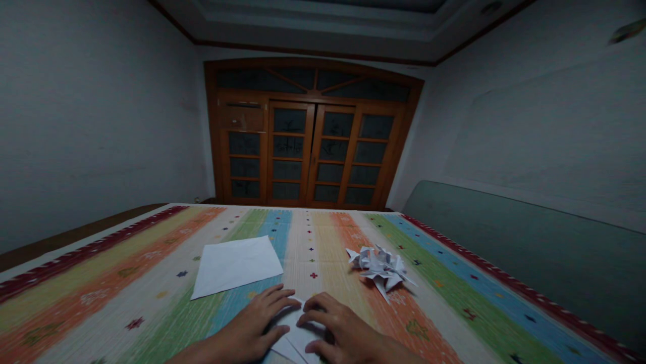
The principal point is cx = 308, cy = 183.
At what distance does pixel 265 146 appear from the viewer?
2.132m

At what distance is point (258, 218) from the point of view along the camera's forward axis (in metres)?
0.768

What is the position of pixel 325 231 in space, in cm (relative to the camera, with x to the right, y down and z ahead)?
(7.4, 28.1, 68.7)

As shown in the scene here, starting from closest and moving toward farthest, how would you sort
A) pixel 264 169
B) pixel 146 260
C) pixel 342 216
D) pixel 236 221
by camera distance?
pixel 146 260
pixel 236 221
pixel 342 216
pixel 264 169

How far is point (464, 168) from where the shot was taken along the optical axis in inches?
56.98

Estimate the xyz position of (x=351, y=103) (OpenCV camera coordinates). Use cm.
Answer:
(51.4, -128.1, 190.5)

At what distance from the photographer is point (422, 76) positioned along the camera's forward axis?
170.2cm

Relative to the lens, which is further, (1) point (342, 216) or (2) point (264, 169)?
(2) point (264, 169)

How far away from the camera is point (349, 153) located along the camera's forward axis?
2.189m

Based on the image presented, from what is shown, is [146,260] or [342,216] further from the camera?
[342,216]

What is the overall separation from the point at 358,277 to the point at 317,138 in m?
2.034

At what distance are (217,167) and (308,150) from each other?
134.4cm

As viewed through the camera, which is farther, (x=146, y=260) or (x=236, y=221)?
(x=236, y=221)

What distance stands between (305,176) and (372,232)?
1.747 metres

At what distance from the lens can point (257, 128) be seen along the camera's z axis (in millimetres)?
1975

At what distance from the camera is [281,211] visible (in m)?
0.873

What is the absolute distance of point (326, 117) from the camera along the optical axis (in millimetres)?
1994

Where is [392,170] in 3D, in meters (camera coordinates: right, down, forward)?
(1.233, -0.239, 2.323)

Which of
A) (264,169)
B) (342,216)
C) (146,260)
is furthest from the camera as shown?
(264,169)

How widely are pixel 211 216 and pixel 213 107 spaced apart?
194.3cm

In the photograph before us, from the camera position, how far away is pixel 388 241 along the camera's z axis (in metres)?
0.639

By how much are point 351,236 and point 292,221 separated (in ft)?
0.925

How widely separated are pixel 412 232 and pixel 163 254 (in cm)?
97.0
